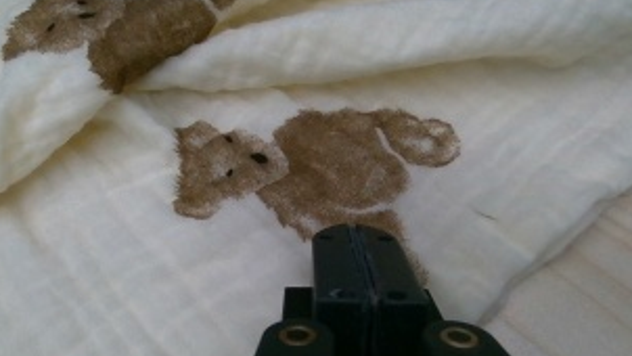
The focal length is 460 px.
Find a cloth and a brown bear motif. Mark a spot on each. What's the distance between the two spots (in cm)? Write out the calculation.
Cloth: pixel (63, 300), depth ≈ 11.5 cm
Brown bear motif: pixel (329, 176), depth ≈ 12.7 cm
Gap in the image plane ≈ 7.5 cm
Depth gap = 12.7 − 11.5 = 1.2 cm
Distance = √(gap in the image plane² + depth gap²) = √(7.5² + 1.2²) = 7.6 cm
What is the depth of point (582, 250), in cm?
11.7
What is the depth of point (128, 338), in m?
0.110
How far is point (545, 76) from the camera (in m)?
0.141
